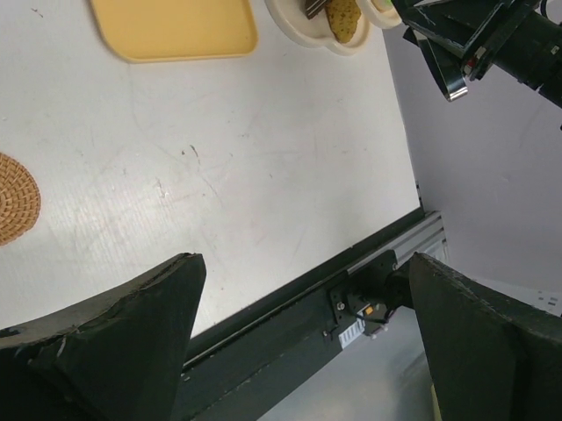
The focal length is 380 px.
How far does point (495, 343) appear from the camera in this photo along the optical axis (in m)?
0.08

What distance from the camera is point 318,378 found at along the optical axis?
2.096 ft

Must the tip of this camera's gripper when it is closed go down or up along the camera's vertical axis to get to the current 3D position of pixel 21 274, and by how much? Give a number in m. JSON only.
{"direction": "down", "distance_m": 0.045}

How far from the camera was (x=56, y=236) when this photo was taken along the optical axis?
42.1cm

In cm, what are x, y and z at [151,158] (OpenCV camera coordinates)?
(-15.9, -6.5, 48.4)

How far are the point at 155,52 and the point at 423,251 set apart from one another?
66.6 cm

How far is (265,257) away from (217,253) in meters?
0.08

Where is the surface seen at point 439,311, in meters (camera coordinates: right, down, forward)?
(0.048, 0.030, 0.111)

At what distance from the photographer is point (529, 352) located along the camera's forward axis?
64 millimetres

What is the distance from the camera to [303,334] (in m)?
0.62

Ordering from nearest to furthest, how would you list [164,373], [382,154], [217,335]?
[164,373]
[217,335]
[382,154]

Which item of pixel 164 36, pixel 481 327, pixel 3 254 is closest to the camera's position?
pixel 481 327

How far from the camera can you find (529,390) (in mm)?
64

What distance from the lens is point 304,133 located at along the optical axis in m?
0.64

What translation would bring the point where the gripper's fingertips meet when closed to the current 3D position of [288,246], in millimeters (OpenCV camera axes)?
(4, 38, 459)

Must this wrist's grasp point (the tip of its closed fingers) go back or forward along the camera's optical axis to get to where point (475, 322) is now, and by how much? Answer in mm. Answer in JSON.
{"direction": "back", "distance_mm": 63}

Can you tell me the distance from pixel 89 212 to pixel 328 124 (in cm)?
40.8

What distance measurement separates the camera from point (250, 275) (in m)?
0.56

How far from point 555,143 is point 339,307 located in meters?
0.50

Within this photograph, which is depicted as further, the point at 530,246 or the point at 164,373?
the point at 530,246

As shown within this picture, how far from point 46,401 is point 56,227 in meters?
0.41

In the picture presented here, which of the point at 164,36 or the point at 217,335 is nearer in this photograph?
the point at 164,36

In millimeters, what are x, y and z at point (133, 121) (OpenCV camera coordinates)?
(-177, -108, 474)

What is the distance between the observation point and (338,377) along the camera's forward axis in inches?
26.30

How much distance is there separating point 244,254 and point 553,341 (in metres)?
0.51

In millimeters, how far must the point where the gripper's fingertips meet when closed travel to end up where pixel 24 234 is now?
373

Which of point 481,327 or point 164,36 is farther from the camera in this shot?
point 164,36
